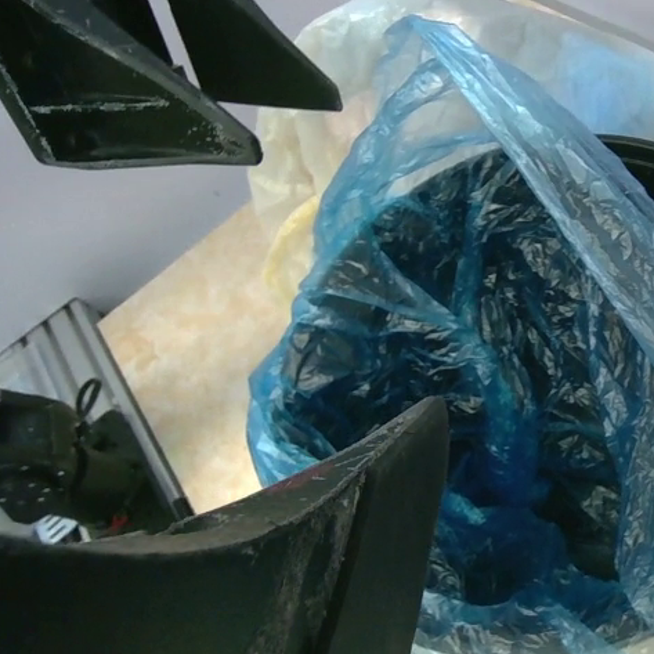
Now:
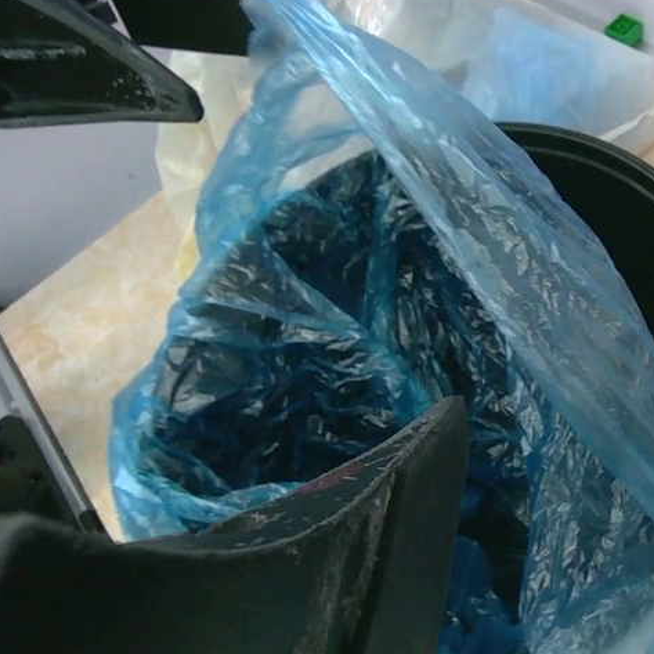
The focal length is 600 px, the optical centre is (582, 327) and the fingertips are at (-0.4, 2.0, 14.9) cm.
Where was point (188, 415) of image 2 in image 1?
[311, 392]
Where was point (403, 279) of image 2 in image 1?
[487, 280]
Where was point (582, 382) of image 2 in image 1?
out of view
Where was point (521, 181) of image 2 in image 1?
[619, 182]
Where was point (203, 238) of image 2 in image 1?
[321, 239]
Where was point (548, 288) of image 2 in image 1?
[649, 271]
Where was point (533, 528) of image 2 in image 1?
[624, 495]
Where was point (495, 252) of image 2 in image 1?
[603, 239]
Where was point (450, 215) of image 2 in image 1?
[565, 207]
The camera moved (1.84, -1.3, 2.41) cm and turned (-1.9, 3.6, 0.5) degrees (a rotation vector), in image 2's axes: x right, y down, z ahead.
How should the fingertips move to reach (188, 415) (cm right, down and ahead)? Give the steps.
In image 1: (311, 392)
Lens distortion: small
With the camera's turn undone = (311, 392) rotated by (1.9, -3.6, -0.5) degrees = (266, 376)
Disparity in x = 266 - 188 = 78 px
Pixels from centre = 266 - 582 = -316 px
Depth = (focal length · move right - pixels from centre · move ahead) / disparity = (600 · 1.84 - (-316) · 2.41) / 78 = (1104 - (-761.56)) / 78 = 1865.56 / 78 = 23.9 cm
Right of the camera ≈ -15.9 cm
Down from the camera ≈ 3.5 cm
From the fingertips = (right, down, depth) - fingertips = (-15.9, 3.5, 23.9) - (-0.4, 2.0, 14.9) = (-15.5, 1.5, 9.0) cm
Between the fingers? no
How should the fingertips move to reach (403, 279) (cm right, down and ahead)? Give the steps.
In image 1: (487, 280)
Lens distortion: small
With the camera's turn undone = (487, 280) rotated by (1.9, -3.6, -0.5) degrees = (447, 260)
Disparity in x = 447 - 403 = 44 px
Pixels from centre = 447 - 582 = -135 px
Depth = (focal length · move right - pixels from centre · move ahead) / disparity = (600 · 1.84 - (-135) · 2.41) / 44 = (1104 - (-325.35)) / 44 = 1429.35 / 44 = 32.5 cm
Right of the camera = (x - centre x) · depth / focal length = (403 - 582) · 32.5 / 600 = -9.7 cm
Down from the camera = (y - centre y) · depth / focal length = (279 - 327) · 32.5 / 600 = -2.6 cm
From the fingertips = (right, down, depth) - fingertips = (-9.7, -2.6, 32.5) - (-0.4, 2.0, 14.9) = (-9.3, -4.6, 17.6) cm
Between the fingers? no
